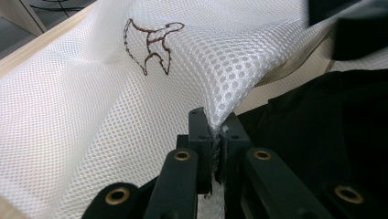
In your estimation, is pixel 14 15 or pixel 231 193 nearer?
pixel 231 193

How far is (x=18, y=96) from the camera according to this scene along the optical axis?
0.261 m

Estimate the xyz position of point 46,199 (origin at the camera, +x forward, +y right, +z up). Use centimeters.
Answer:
(19.7, -14.8, -9.0)

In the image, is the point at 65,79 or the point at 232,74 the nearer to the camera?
the point at 232,74

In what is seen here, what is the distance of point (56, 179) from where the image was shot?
0.207m

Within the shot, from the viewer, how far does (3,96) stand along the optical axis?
0.851 ft

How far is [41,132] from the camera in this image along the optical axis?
9.27 inches

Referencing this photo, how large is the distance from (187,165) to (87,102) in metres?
0.233

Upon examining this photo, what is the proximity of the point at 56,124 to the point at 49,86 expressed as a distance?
0.067 metres

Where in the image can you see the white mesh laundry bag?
(114, 105)

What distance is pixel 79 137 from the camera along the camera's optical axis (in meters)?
0.230

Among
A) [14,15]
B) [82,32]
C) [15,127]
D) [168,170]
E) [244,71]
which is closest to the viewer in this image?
[168,170]

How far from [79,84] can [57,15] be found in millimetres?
1760

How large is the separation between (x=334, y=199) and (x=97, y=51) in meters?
0.311

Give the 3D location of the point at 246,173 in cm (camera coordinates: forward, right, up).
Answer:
(6.8, 1.8, -2.2)

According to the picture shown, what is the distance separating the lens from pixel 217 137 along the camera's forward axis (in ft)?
0.293

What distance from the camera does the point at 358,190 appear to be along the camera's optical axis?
2.12 inches

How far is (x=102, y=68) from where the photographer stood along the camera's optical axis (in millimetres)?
271
